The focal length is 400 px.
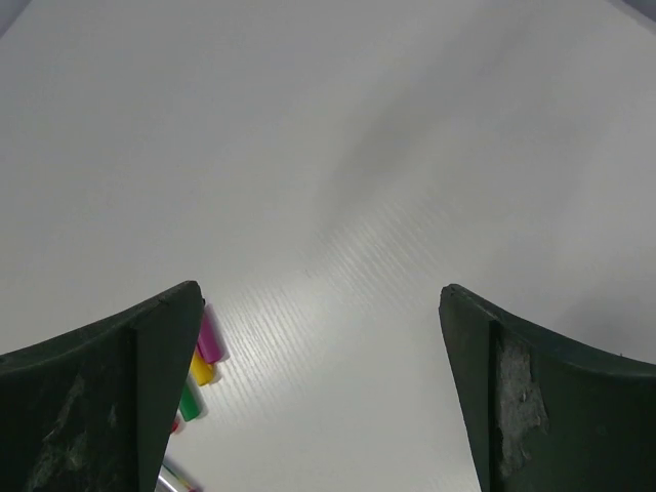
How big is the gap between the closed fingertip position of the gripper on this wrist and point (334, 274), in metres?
0.116

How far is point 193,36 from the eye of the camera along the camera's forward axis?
1.147 feet

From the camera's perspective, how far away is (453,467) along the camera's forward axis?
0.223 metres

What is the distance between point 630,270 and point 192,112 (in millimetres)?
326

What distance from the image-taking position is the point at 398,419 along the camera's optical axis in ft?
0.779

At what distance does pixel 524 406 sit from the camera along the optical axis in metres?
0.085

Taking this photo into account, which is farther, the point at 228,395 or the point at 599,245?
the point at 228,395

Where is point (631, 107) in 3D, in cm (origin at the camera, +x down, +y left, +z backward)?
(-7.5, -16.4, -22.1)

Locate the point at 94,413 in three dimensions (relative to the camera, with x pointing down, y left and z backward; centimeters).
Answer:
(3.5, 5.0, -8.3)

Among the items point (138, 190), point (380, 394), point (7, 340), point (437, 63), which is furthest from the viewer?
point (7, 340)

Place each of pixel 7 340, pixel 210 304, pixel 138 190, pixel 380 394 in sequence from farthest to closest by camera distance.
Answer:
pixel 7 340, pixel 138 190, pixel 210 304, pixel 380 394

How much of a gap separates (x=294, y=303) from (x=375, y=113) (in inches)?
5.54

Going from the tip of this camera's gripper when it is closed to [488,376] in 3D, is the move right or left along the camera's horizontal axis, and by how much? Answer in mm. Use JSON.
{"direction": "right", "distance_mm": 43}

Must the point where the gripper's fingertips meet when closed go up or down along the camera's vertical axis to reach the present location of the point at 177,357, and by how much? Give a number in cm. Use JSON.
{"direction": "down", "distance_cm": 1.9}

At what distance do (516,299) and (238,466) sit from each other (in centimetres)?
20.9

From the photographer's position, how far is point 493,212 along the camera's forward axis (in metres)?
0.237

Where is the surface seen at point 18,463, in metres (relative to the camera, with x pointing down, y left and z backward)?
(0.036, 0.052, -0.066)

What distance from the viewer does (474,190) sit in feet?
0.797

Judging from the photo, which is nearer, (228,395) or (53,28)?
(228,395)

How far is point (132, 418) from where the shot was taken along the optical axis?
0.098 meters

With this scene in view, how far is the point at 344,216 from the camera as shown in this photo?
270 millimetres

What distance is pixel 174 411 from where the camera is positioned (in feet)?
0.412

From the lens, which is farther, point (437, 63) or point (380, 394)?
point (437, 63)

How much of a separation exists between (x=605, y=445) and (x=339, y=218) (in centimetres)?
21.8

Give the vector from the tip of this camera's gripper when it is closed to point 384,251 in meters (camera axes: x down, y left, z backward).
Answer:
(-0.011, -0.034, -0.107)

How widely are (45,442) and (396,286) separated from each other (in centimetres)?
20.2
